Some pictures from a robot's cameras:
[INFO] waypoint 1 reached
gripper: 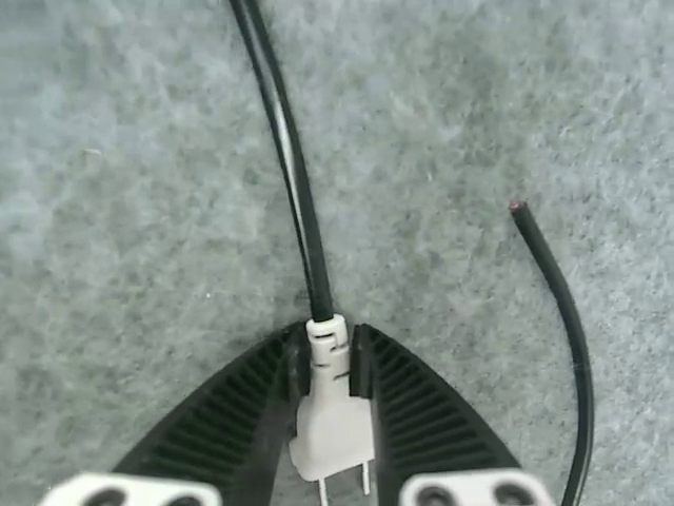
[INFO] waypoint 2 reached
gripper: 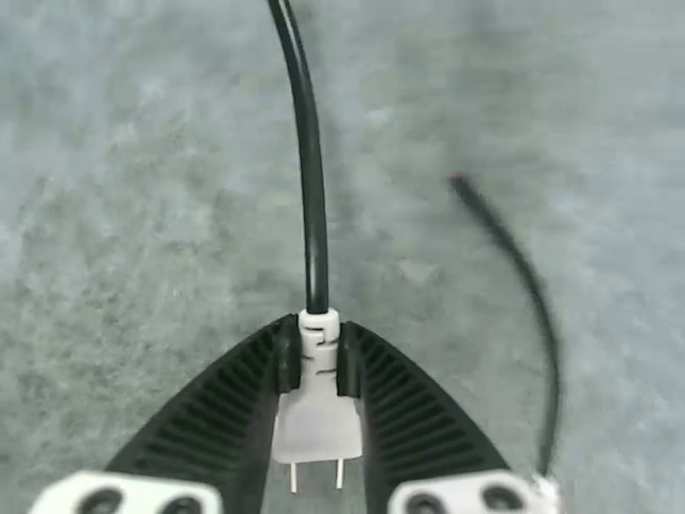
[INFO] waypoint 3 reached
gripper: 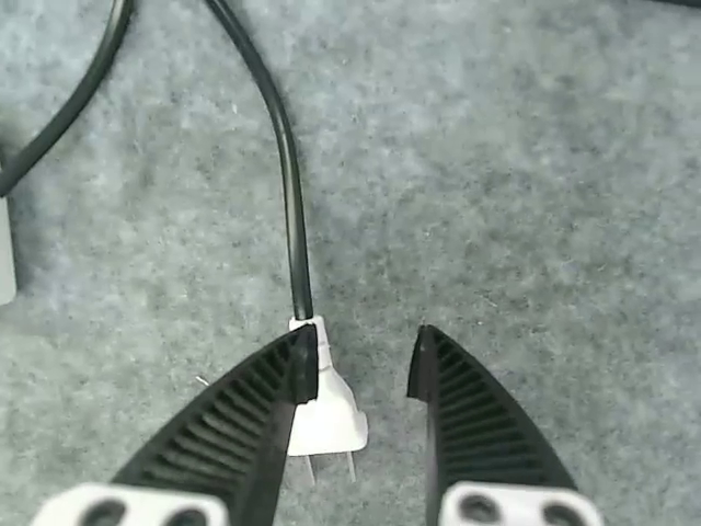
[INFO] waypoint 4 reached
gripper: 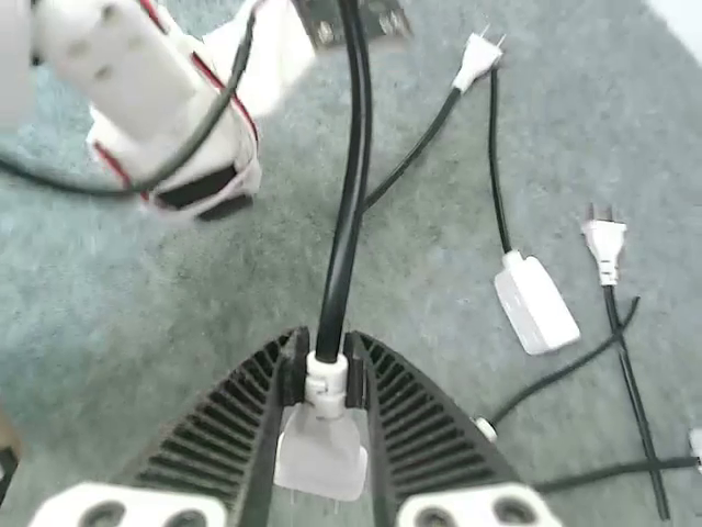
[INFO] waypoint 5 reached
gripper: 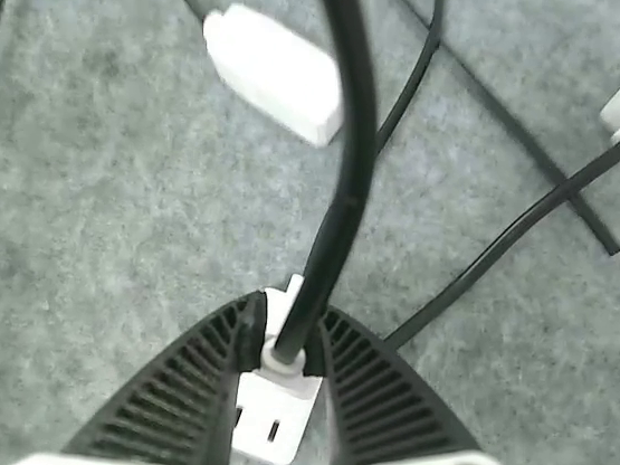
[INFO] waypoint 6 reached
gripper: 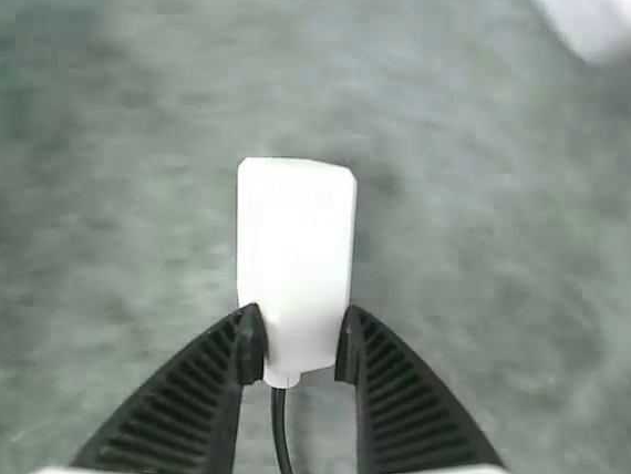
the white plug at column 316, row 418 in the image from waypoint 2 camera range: 13 cm.
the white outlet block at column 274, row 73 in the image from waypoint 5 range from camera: 16 cm.
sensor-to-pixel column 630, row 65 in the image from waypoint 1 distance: 14 cm.
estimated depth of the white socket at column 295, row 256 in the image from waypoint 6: 12 cm.
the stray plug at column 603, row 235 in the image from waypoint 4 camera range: 31 cm.
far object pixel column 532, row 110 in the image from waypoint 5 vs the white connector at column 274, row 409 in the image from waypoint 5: Pixel column 532, row 110 in the image from waypoint 5.
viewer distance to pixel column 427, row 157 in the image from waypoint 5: 19 cm.
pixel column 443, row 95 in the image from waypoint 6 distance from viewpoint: 13 cm.
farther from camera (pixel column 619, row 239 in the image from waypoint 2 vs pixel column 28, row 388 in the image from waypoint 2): Pixel column 619, row 239 in the image from waypoint 2.
